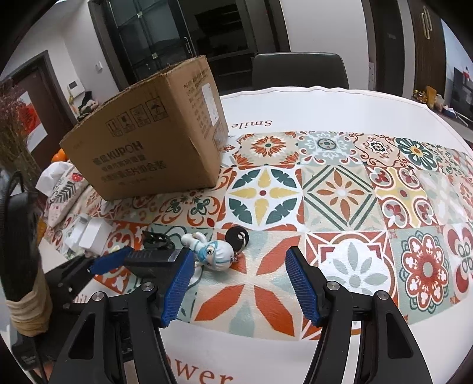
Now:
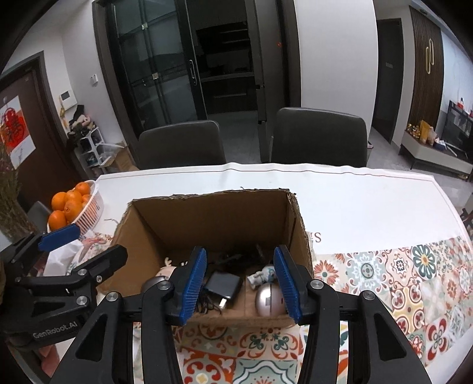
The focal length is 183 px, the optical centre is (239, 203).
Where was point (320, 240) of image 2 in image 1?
[269, 125]
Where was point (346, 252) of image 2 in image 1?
[299, 130]
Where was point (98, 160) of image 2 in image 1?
hidden
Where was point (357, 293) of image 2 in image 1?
[310, 161]
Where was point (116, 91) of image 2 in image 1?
[120, 74]
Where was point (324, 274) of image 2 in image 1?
[268, 144]
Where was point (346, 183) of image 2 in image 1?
[312, 95]
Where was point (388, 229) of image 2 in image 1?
[359, 121]
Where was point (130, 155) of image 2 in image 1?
hidden
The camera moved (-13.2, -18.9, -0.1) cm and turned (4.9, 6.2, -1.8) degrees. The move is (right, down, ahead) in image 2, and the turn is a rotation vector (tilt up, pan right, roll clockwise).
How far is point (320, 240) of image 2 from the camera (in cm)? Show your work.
In image 1: (269, 125)
Lens distortion: too large to triangulate
Estimated depth ~ 32.6 cm
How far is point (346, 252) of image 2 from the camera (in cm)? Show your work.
In image 1: (299, 130)
Lens distortion: too large to triangulate
Estimated depth ~ 29.7 cm
